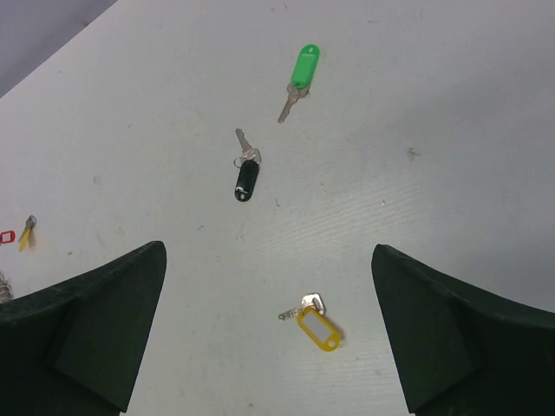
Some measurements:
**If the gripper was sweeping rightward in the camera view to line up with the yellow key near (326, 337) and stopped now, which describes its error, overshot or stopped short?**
stopped short

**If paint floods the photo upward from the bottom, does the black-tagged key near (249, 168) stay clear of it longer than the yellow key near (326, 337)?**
yes

